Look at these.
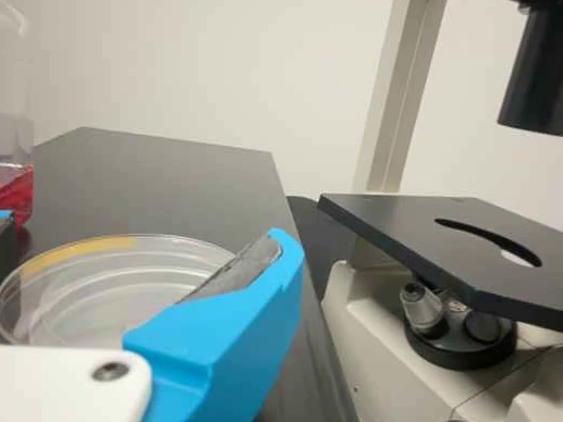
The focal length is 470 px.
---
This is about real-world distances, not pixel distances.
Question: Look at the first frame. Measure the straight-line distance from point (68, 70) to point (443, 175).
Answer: ~0.666 m

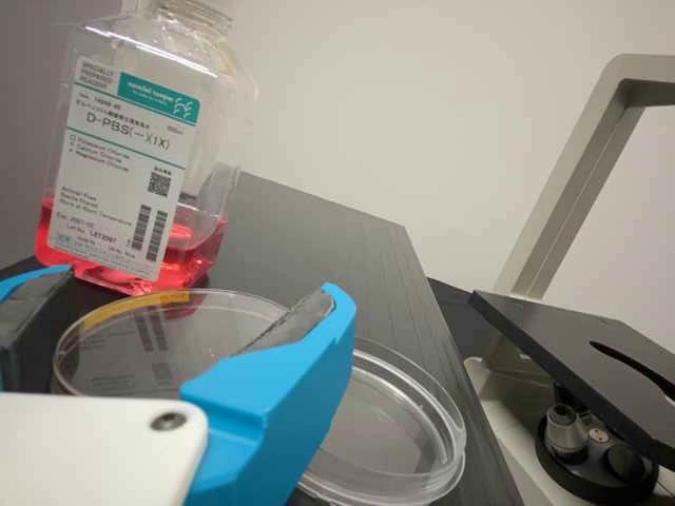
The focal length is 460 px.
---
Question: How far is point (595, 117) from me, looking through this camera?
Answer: ~0.275 m

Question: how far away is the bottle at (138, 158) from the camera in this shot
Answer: ~0.203 m

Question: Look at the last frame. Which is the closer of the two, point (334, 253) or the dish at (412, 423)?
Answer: The dish at (412, 423)

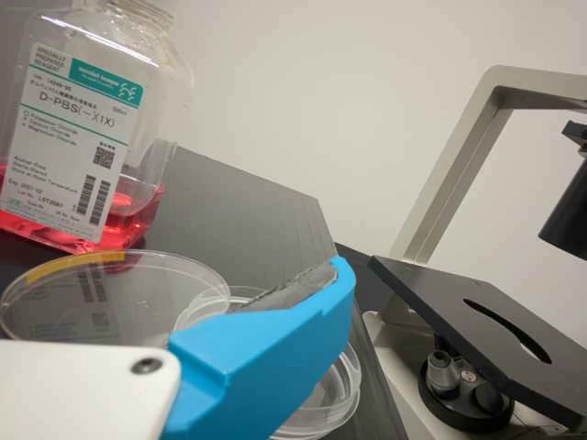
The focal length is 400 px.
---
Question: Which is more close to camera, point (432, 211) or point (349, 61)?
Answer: Point (432, 211)

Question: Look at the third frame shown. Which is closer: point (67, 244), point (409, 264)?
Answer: Point (67, 244)

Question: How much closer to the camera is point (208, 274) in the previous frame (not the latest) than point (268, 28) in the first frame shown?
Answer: 0.524 m

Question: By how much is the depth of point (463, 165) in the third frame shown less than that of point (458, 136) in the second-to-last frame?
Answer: 0.418 m

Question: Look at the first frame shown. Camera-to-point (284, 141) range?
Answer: ~0.832 m

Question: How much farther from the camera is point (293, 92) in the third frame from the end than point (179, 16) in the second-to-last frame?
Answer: 0.613 m

